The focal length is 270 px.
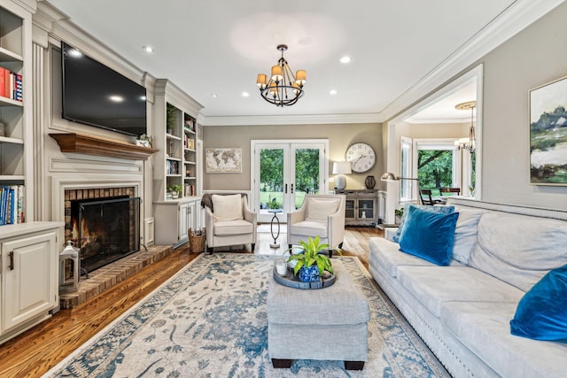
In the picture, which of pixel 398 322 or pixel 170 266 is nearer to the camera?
pixel 398 322

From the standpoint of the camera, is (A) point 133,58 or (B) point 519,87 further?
(A) point 133,58

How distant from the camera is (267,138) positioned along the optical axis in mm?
6789

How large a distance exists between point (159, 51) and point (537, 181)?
4.10m

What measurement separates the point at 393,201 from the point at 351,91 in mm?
2723

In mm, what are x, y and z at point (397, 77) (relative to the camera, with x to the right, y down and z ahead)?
(1716, -1682, 4121)

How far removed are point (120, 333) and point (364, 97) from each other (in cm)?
502

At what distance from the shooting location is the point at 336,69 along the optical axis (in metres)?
3.82

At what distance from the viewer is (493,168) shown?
9.16 ft

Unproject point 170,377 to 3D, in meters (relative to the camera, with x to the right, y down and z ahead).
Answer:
(-0.66, 1.11, 1.60)

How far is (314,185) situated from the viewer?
6723 millimetres

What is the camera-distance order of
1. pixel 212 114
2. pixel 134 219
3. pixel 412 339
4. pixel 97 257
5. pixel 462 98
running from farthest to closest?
pixel 212 114
pixel 462 98
pixel 134 219
pixel 97 257
pixel 412 339

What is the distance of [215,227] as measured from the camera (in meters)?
4.10

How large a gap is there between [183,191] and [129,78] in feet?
6.86

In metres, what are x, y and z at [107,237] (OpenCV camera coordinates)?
(-2.20, 0.61, 3.42)

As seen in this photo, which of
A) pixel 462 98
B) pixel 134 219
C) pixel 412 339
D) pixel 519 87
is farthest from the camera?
pixel 462 98

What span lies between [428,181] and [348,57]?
4.81m

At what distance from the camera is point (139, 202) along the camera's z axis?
3969 millimetres

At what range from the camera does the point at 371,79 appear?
4195 mm

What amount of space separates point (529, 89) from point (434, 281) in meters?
1.86

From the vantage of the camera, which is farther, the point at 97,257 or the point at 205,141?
the point at 205,141

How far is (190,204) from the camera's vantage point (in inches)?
194

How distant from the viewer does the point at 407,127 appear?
6.71m
